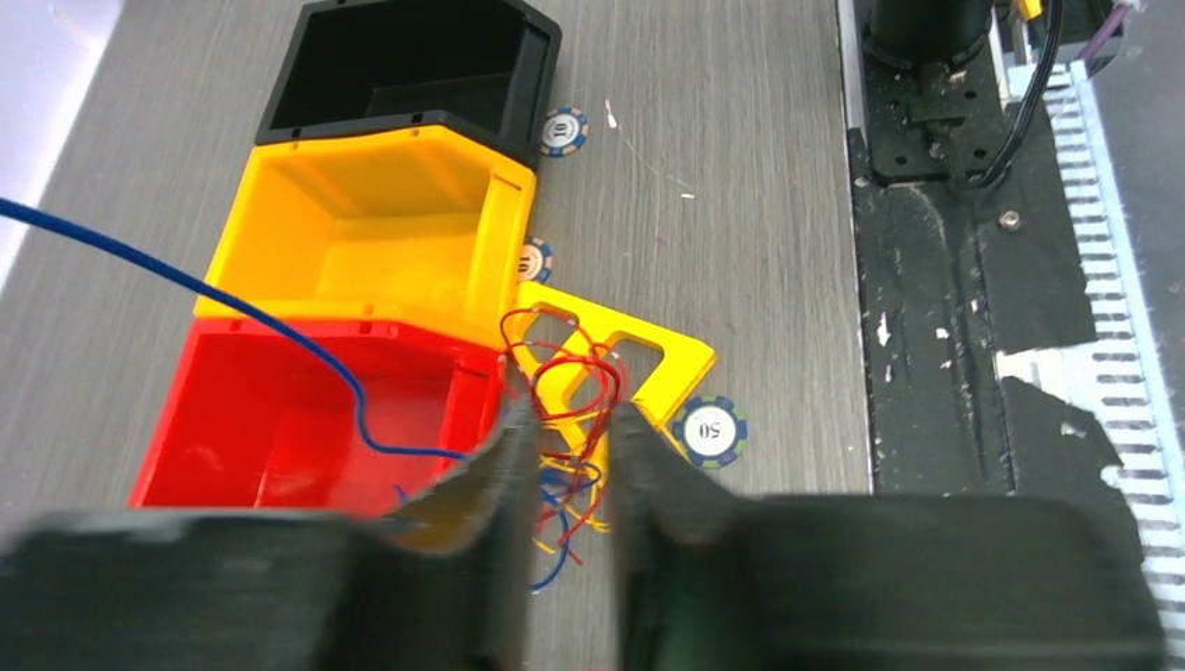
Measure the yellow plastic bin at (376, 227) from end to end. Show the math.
Actual size: about 18.4 cm
Edges: (234, 204), (521, 245)
Size in the image = sqrt((521 - 234)^2 + (245 - 204)^2) = 290 px
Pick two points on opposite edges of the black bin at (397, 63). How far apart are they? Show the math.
Actual size: about 18.5 cm
Edges: (283, 62), (549, 86)
Size in the image = sqrt((549 - 283)^2 + (86 - 62)^2) = 267 px
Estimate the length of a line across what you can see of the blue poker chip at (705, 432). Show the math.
Actual size: about 3.9 cm
Edges: (674, 432), (746, 432)
Size in the image = 746 - 674 = 72 px
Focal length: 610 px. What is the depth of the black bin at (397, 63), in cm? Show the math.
Depth = focal length * actual size / size in the image = 610 * 18.5 / 267 = 42.3 cm
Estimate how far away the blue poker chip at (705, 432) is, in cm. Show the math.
Depth = focal length * actual size / size in the image = 610 * 3.9 / 72 = 33.0 cm
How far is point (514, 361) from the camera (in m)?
0.366
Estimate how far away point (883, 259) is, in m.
0.337
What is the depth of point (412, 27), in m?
0.428
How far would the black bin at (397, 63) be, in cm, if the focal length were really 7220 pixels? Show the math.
Depth = focal length * actual size / size in the image = 7220 * 18.5 / 267 = 500.3 cm
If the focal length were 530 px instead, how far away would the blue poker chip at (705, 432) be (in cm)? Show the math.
Depth = focal length * actual size / size in the image = 530 * 3.9 / 72 = 28.7 cm
